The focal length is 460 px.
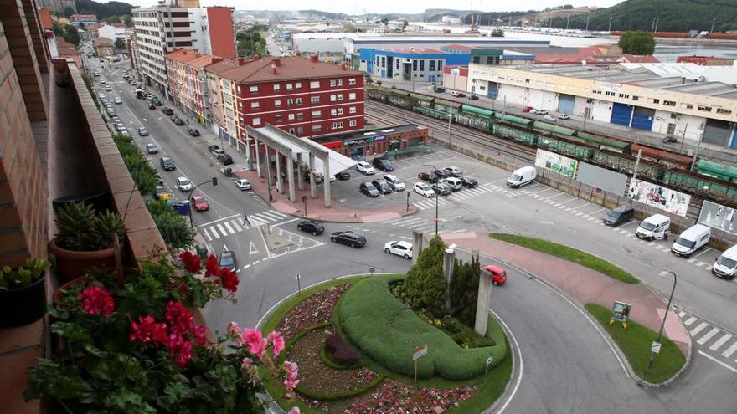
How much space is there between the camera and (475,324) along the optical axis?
2550 cm

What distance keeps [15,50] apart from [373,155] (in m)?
48.1

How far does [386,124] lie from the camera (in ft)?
245

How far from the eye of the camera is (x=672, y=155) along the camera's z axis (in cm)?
5288

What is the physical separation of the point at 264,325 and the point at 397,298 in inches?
314

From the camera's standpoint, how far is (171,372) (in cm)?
521

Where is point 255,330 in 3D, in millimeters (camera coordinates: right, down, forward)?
(-1655, 1808, 6719)

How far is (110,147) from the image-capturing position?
12.7 m

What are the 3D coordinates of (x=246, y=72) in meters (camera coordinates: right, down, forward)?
(-15.11, -16.72, 57.12)

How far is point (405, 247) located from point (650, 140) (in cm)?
5222

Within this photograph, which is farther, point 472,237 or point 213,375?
point 472,237

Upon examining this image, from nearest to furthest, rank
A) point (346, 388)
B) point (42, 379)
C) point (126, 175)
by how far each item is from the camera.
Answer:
1. point (42, 379)
2. point (126, 175)
3. point (346, 388)

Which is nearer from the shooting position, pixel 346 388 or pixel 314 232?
pixel 346 388

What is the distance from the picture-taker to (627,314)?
86.1 feet

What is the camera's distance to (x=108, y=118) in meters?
78.1

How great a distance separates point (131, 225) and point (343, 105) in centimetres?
5498

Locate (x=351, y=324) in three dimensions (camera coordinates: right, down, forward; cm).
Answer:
(-94, 650, 2536)

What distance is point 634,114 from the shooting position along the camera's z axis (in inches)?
2906

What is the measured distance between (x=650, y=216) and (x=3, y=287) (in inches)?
1833

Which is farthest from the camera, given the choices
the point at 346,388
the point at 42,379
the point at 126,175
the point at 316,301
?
the point at 316,301

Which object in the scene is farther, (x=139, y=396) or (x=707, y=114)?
(x=707, y=114)

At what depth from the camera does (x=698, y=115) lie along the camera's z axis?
64500mm

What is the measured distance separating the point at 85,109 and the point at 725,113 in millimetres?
73691
